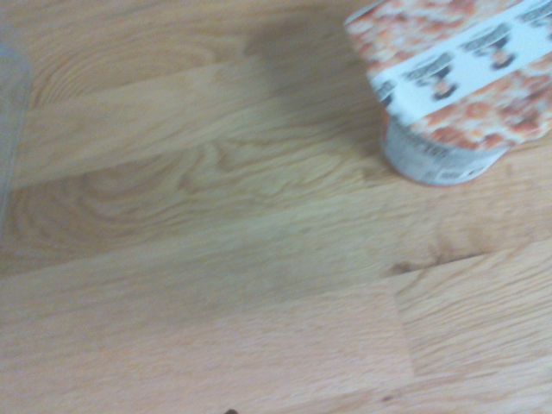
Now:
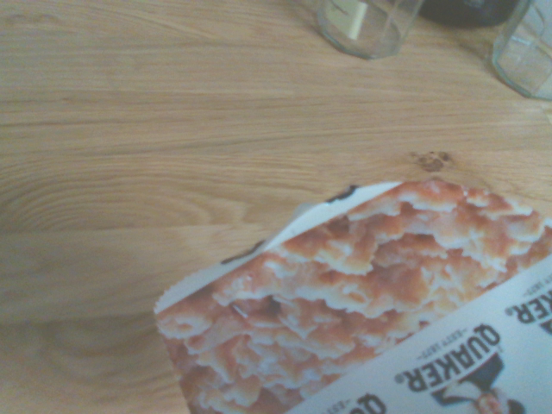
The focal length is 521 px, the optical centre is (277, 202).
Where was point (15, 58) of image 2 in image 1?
out of view
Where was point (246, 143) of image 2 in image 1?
out of view
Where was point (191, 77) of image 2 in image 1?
out of view
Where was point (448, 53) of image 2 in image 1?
out of view
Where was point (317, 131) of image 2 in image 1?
out of view
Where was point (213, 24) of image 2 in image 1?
out of view
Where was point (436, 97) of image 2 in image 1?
out of view
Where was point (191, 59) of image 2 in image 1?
out of view
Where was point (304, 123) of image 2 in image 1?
out of view
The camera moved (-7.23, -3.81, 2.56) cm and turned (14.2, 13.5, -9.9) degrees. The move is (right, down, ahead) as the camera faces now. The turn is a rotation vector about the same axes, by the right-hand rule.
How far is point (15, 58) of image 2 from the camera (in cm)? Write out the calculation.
Same point in image 1: out of view, so can't triangulate
Estimated depth ≈ 32.1 cm
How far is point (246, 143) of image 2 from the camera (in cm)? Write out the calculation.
Same point in image 1: out of view, so can't triangulate
Estimated depth ≈ 34.0 cm
